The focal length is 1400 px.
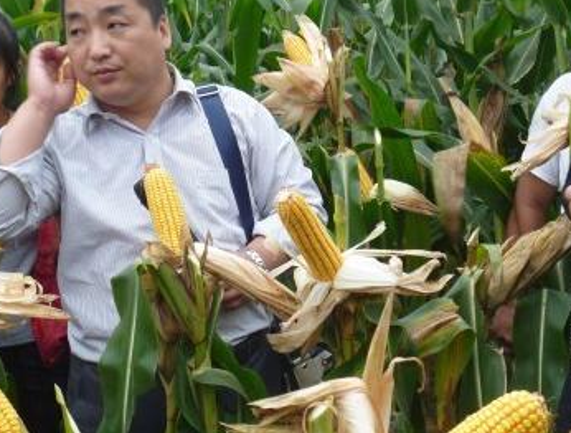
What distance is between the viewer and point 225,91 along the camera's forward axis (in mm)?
2935

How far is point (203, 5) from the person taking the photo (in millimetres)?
5194

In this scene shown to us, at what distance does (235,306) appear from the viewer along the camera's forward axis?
2.72 metres

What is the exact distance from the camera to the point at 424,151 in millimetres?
3476

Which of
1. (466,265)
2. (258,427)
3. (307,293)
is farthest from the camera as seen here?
(466,265)

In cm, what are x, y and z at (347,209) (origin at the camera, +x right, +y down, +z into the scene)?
(12, -1, 280)

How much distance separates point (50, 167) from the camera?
2840 mm

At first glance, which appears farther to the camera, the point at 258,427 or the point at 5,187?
the point at 5,187

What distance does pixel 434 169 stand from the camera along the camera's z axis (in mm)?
3173

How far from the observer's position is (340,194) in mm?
2804

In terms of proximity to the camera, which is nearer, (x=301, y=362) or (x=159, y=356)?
(x=159, y=356)

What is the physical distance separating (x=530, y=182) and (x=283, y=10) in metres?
1.42

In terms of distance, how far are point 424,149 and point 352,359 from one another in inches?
42.0

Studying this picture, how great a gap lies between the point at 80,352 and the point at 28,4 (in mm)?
1457

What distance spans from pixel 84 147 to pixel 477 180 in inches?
37.5

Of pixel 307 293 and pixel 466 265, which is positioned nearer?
pixel 307 293

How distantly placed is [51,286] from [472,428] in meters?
1.53

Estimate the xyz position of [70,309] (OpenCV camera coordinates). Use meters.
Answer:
(-0.43, 0.19, 2.81)

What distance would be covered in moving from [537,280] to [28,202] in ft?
3.43

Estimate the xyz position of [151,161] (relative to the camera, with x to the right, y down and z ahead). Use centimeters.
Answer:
(-27, -11, 280)

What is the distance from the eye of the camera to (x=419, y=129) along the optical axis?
11.7ft

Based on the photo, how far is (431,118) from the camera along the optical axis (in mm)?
3615

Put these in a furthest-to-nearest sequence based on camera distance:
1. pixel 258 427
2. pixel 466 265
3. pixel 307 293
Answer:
pixel 466 265 > pixel 307 293 > pixel 258 427
